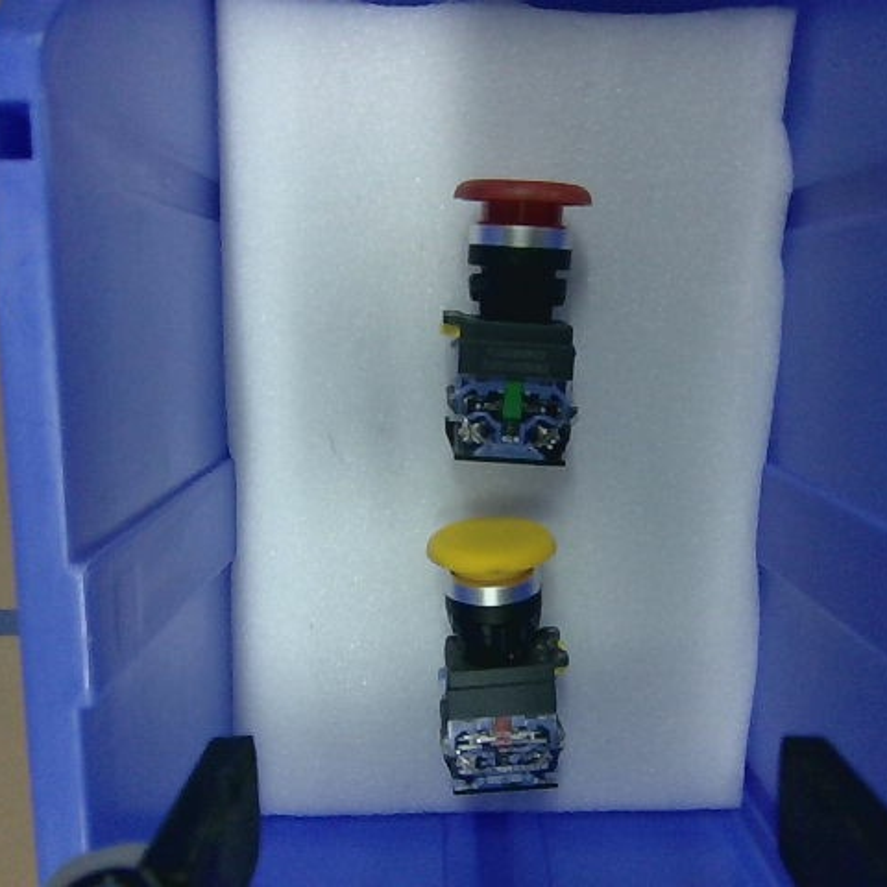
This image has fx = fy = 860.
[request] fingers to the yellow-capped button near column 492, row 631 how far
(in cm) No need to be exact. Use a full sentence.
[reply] Measured from the fingertips, the yellow-capped button near column 492, row 631 is 9 cm away.
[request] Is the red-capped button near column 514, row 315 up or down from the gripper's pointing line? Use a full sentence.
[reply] In the gripper's frame, the vertical direction toward the red-capped button near column 514, row 315 is up.
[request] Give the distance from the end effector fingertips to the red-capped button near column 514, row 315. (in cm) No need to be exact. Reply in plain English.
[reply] Distance from the fingertips to the red-capped button near column 514, row 315: 12 cm.
